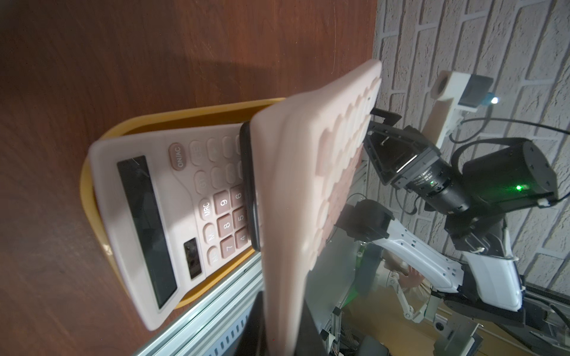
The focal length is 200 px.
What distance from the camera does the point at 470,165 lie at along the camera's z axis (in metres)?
0.272

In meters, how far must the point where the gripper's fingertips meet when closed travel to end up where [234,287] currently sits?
0.268

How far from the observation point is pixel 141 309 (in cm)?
12.0

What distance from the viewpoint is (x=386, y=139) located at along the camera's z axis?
27.8 cm

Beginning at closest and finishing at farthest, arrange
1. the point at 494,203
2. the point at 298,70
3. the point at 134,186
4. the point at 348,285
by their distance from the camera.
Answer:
the point at 134,186
the point at 494,203
the point at 298,70
the point at 348,285

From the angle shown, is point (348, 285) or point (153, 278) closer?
point (153, 278)

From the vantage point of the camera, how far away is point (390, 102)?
2.051 ft

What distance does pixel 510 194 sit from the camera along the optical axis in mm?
242

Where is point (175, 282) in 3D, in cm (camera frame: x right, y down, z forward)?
(-7.6, 6.6, 14.4)

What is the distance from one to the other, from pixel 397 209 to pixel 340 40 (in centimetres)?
55.9

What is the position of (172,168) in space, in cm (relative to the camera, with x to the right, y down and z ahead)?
(-7.1, -0.9, 13.2)

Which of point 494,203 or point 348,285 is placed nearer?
point 494,203

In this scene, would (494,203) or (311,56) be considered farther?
(311,56)

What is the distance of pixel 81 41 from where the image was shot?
149 millimetres

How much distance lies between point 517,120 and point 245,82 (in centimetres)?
64.6

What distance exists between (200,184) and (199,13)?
0.177 metres

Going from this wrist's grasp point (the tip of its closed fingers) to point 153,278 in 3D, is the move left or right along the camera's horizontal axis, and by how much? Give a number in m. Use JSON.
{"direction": "left", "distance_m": 0.081}

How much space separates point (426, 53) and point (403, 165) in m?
0.472

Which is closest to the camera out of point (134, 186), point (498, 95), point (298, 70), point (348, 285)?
point (134, 186)

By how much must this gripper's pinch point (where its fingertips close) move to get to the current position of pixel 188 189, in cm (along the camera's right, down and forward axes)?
(-6.6, -4.7, 4.7)

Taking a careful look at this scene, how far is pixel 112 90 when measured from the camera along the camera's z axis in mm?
168

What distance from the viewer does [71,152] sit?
0.157m

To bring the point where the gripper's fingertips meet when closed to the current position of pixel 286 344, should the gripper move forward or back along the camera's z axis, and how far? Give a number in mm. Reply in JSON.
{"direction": "back", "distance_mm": 34}

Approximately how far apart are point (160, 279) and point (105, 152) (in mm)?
81

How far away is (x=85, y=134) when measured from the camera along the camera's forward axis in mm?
161

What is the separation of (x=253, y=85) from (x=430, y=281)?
0.531 meters

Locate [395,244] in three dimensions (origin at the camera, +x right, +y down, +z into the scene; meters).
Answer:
(0.253, 0.124, 0.439)
